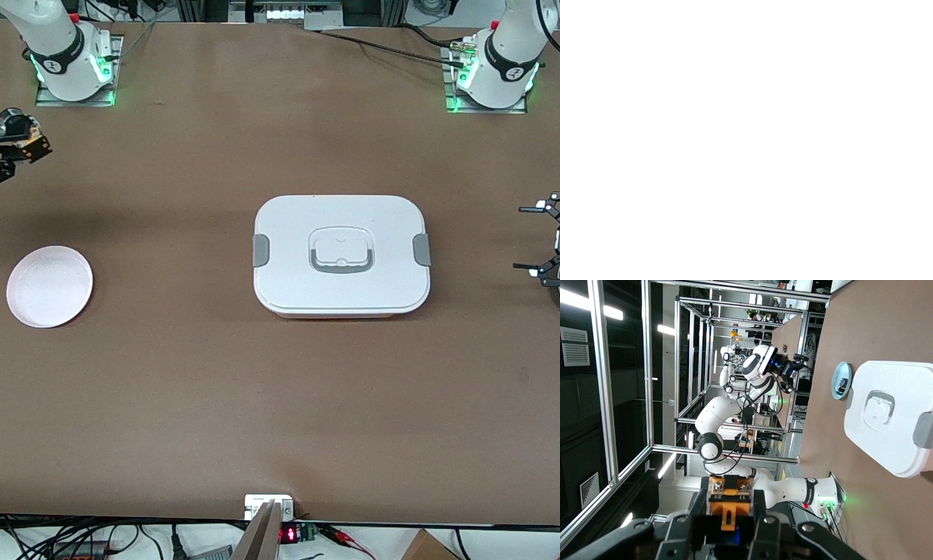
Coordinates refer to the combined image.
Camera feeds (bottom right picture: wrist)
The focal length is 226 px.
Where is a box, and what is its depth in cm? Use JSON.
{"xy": [892, 414], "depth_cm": 51.2}
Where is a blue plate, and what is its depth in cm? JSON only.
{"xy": [841, 381], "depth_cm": 108.7}
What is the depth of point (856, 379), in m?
0.692
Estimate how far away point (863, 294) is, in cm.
101.3
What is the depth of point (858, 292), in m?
1.066
